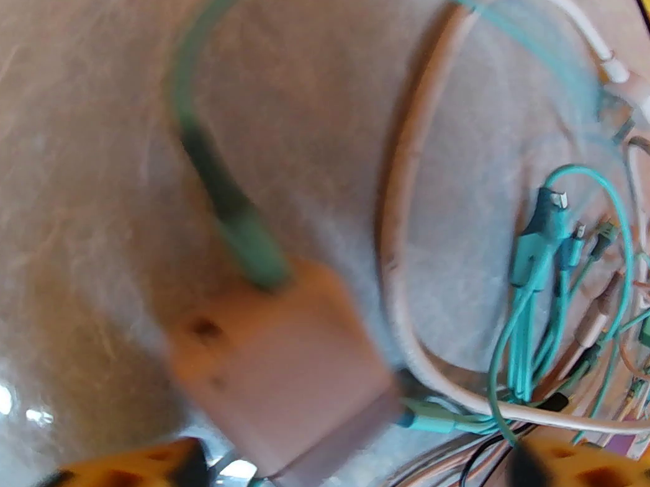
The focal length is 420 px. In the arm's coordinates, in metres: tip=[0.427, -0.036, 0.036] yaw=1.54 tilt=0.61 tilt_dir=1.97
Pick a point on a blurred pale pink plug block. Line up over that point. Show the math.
Blurred pale pink plug block: at (286, 365)
Going straight down, the gripper lands at: (326, 442)
Gap right in the image: about -0.010 m
Gap up in the image: about 0.025 m
Image right, in the arm's axes = (cos(yaw), sin(yaw)) = (cos(1.54), sin(1.54)) = (0.031, 1.000)
Image up, in the arm's axes = (-sin(yaw), cos(yaw)) = (-1.000, 0.031)
Move = gap right * image right + gap up * image up = -0.010 * (0.031, 1.000) + 0.025 * (-1.000, 0.031) = (-0.025, -0.009) m
New position = tip + move = (0.427, -0.036) + (-0.025, -0.009) = (0.402, -0.045) m
Length of the move = sqrt((-0.025)^2 + (-0.009)^2) = 0.027 m
Lined up to begin with (within 0.02 m)? 0.027 >= 0.02, so no
